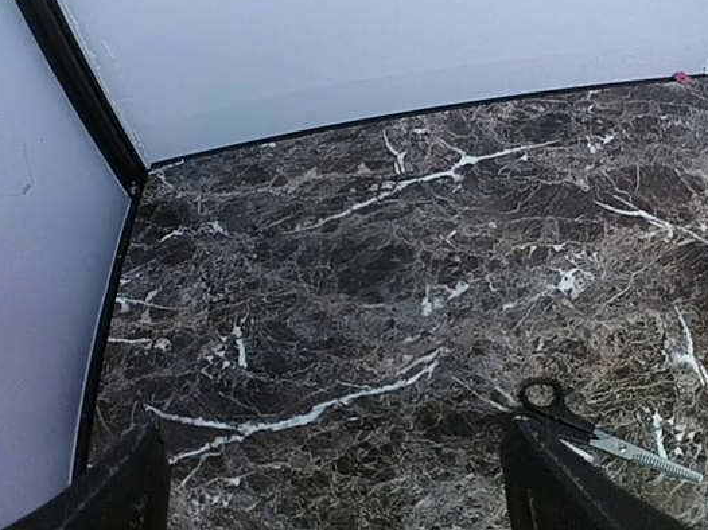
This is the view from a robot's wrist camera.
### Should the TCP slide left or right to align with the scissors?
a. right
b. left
a. right

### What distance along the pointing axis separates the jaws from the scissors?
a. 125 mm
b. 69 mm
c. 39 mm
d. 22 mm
a. 125 mm

